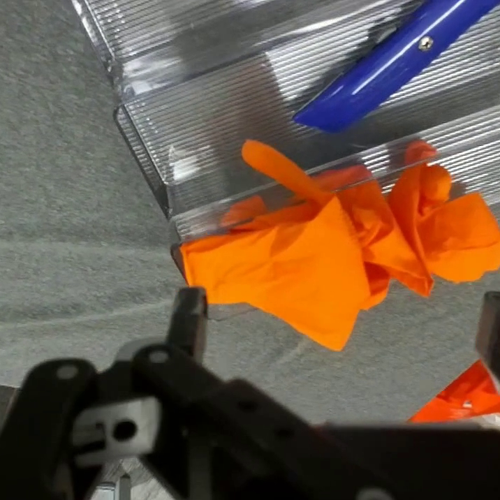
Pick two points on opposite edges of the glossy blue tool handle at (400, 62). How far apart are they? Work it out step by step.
True span ≈ 2.8 cm
Edge pixels: (382, 41), (413, 77)
Span in pixels = √((413 − 382)² + (77 − 41)²) = 48 px
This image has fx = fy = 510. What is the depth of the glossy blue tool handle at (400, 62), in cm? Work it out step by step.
Depth = focal length × true span ÷ span in pixels = 510 × 2.8 ÷ 48 = 29.8 cm
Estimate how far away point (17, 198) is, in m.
0.380
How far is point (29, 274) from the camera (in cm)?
43.0
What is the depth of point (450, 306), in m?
0.522
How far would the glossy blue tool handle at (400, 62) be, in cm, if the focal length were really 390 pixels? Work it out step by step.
Depth = focal length × true span ÷ span in pixels = 390 × 2.8 ÷ 48 = 22.8 cm
